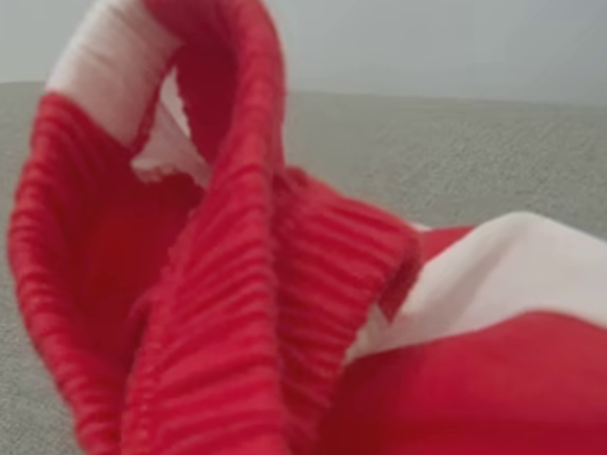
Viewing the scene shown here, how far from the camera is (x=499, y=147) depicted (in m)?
0.289

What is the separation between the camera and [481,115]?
12.46 inches

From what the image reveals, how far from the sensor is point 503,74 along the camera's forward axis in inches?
19.87

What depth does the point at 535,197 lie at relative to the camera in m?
0.253

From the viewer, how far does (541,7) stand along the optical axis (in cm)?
47.5

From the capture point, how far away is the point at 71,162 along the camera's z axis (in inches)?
4.29

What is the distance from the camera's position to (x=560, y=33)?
47.7cm

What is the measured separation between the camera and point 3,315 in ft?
0.853
